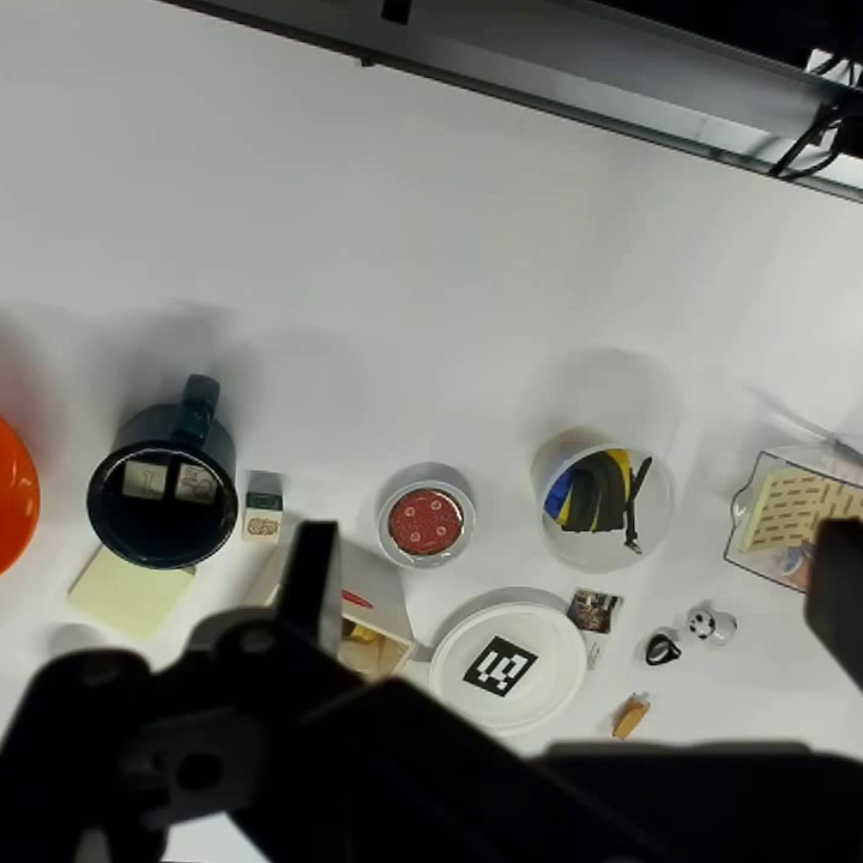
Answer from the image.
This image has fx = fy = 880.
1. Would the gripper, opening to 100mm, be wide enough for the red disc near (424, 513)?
Yes.
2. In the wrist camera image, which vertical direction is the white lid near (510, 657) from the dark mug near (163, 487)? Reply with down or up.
Down.
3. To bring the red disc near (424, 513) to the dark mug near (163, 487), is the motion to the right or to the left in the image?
Left.
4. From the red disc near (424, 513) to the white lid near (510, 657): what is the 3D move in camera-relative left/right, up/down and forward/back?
82mm to the right, then 143mm down, then 78mm forward.
